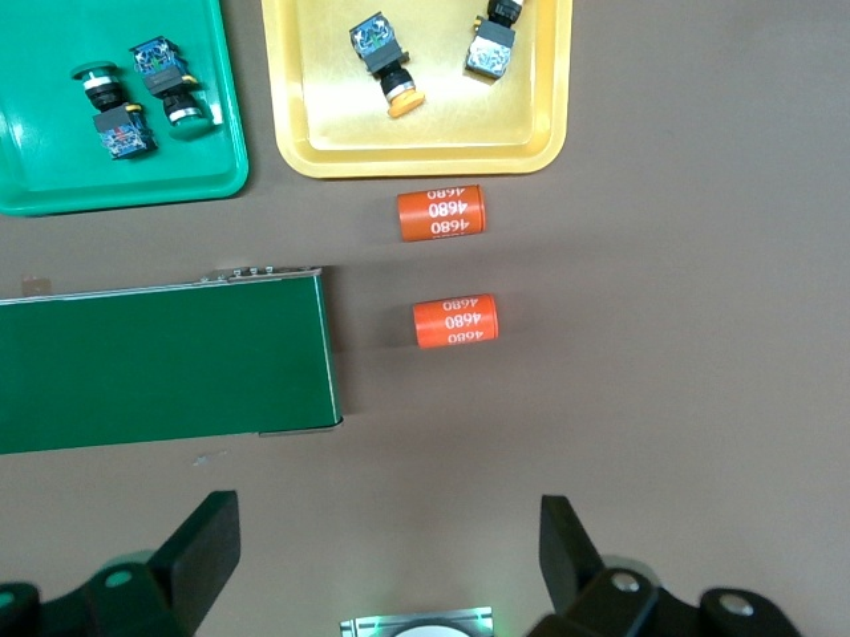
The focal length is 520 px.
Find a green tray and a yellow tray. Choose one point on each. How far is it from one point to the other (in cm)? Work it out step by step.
Green tray: pixel (57, 169), depth ~ 49.3 cm
Yellow tray: pixel (476, 126), depth ~ 49.3 cm
Difference in the image plane ~ 40.7 cm
Depth difference = 49.3 - 49.3 = 0.0 cm
Total distance = sqrt(difference in the image plane**2 + depth difference**2) = sqrt(40.7**2 + 0.0**2) = 40.7 cm
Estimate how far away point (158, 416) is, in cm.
49.4
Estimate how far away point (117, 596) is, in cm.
10.0
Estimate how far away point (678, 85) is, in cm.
48.6
